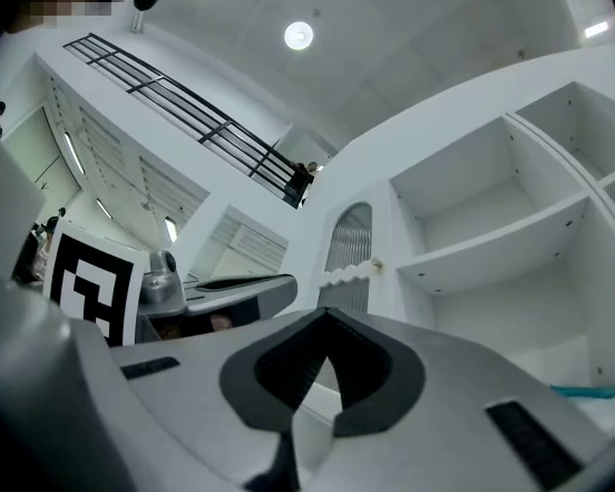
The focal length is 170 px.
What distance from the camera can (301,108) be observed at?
10.270 ft

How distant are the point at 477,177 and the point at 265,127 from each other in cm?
369.1

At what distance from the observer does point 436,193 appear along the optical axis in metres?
0.457

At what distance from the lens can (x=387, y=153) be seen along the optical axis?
3.594 feet

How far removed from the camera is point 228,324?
11.9 cm

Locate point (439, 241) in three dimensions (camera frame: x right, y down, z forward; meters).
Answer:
(0.446, -0.007, 0.472)

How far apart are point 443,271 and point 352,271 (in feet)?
0.696

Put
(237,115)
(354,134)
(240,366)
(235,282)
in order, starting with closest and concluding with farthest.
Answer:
1. (240,366)
2. (235,282)
3. (237,115)
4. (354,134)

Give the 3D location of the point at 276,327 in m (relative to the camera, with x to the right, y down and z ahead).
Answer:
(-0.016, 0.043, 0.085)

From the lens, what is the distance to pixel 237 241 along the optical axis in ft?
8.768

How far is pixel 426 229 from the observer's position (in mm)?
532

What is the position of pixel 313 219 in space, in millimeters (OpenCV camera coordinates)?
(60, -268, 1666)

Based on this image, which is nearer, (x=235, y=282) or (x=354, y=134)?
(x=235, y=282)

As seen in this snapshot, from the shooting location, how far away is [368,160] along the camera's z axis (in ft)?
4.313

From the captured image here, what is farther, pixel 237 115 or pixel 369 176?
pixel 237 115

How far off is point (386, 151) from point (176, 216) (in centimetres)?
335.3

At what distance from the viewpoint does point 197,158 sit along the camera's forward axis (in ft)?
5.088

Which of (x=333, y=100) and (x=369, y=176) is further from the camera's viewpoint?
(x=333, y=100)

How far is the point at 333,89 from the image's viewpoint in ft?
9.753

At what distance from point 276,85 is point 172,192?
3.033 metres

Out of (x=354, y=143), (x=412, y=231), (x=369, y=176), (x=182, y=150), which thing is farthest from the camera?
(x=354, y=143)

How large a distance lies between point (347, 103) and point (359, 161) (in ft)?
10.530

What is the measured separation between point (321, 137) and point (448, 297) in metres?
3.899
